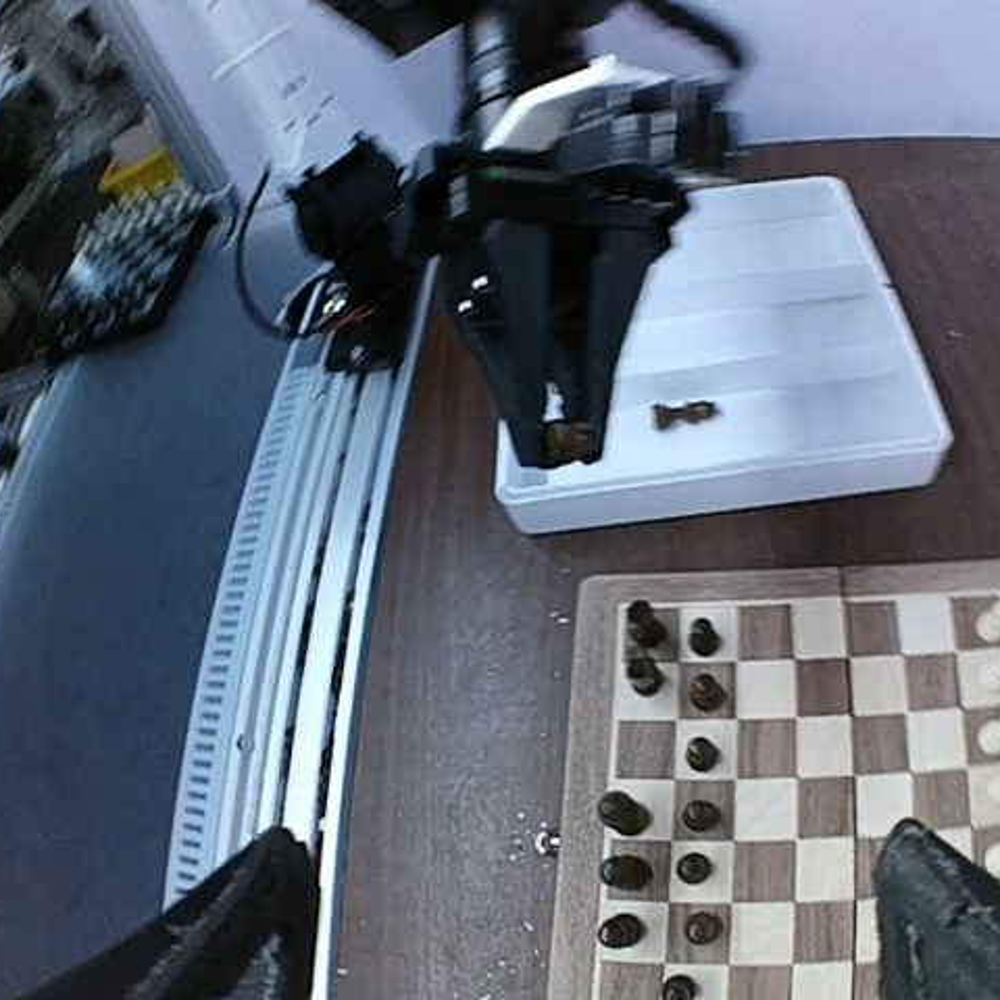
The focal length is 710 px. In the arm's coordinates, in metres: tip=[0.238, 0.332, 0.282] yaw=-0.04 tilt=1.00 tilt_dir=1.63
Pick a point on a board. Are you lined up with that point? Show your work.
Board: pixel (846, 723)
Where the gripper would land, going straight down: (670, 893)
Offset right in the picture ~ 0.092 m
Offset up in the picture ~ 0.075 m
Picture right, in the arm's axes = (cos(yaw), sin(yaw)) = (cos(-0.04), sin(-0.04)) = (0.999, -0.040)
Picture up, in the arm's axes = (-sin(yaw), cos(yaw)) = (0.040, 0.999)
Move = offset right * picture right + offset up * picture up = 0.092 * (0.999, -0.040) + 0.075 * (0.040, 0.999) = (0.095, 0.071) m
Goal = tip + move = (0.238, 0.332) + (0.095, 0.071) = (0.333, 0.403) m
Distance to move = sqrt(0.095**2 + 0.071**2) = 0.119 m
Lined up (within 0.02 m)? 0.119 >= 0.02, so no
